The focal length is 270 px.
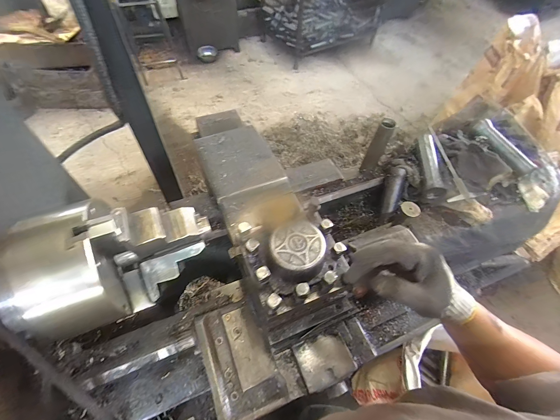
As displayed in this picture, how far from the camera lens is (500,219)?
30.23 inches

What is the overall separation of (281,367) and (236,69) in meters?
2.540

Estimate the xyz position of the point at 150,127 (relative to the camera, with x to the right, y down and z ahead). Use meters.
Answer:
(-0.429, -0.273, 0.900)

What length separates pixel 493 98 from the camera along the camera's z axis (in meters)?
1.753

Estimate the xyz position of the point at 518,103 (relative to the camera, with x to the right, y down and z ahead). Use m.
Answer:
(1.489, -0.667, 1.689)

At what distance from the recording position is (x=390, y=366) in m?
1.030

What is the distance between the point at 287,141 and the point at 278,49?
4.031 feet

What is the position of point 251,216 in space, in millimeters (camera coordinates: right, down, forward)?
(-68, 16, 654)

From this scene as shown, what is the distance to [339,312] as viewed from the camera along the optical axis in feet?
1.628

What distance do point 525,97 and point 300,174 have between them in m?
1.623

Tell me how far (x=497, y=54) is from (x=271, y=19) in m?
1.781

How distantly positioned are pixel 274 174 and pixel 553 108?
6.155ft

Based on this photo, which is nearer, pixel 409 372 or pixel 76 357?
pixel 76 357

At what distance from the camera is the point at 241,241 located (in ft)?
1.502

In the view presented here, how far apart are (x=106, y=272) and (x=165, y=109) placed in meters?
2.104

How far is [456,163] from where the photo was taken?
0.710m

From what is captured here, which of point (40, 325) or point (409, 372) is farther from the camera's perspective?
point (409, 372)

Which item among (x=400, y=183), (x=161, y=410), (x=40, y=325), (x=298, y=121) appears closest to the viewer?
(x=40, y=325)

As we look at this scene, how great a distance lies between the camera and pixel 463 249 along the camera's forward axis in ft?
2.571

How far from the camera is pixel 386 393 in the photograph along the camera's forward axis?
1.018 metres

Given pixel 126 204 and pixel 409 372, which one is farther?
pixel 126 204

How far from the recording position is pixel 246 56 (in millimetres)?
2520

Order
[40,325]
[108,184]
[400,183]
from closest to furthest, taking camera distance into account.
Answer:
[40,325] < [400,183] < [108,184]
